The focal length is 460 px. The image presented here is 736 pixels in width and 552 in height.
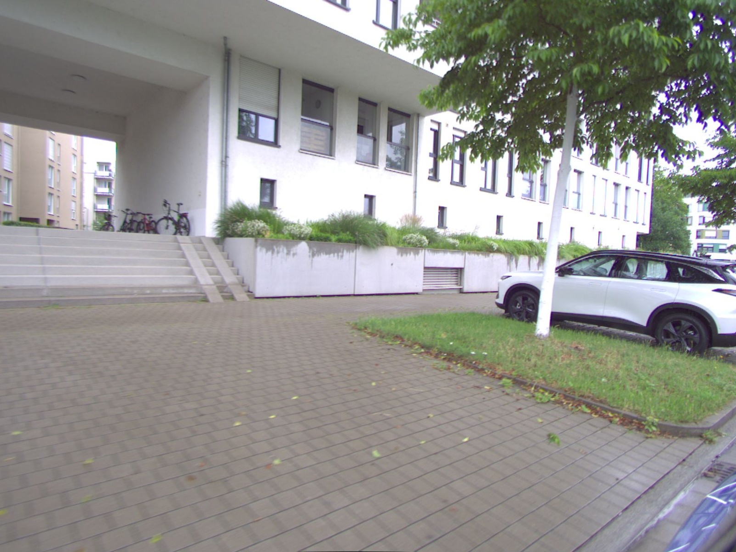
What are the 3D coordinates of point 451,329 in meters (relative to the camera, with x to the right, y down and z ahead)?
(1.38, 0.85, 7.60)

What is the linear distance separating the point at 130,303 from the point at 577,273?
336 inches

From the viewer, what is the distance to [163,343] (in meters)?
5.64

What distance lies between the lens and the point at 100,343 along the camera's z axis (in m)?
5.45

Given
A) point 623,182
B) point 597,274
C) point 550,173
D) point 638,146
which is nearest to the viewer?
point 638,146

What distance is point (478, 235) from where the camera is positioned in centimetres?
1706

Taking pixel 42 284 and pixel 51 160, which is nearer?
pixel 42 284

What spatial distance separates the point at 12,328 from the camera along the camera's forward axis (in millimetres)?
5934

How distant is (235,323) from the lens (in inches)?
278

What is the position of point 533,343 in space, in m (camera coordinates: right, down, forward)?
(2.37, 0.92, 6.61)

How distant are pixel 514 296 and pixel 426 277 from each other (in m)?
4.81

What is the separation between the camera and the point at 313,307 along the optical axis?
9.51 metres

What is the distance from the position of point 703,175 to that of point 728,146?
1211 millimetres

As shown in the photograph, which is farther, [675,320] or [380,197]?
[380,197]

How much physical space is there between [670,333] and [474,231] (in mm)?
12948

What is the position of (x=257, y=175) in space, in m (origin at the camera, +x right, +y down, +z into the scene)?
(-3.28, -2.84, 13.39)

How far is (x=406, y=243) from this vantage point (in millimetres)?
13672

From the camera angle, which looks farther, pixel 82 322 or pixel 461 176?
pixel 461 176

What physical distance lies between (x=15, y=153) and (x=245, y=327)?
4694 cm

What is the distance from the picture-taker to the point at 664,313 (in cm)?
797

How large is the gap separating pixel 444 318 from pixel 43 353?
6.12 meters

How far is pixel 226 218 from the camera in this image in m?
11.3

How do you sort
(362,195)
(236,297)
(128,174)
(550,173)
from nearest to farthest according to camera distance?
(236,297), (362,195), (128,174), (550,173)
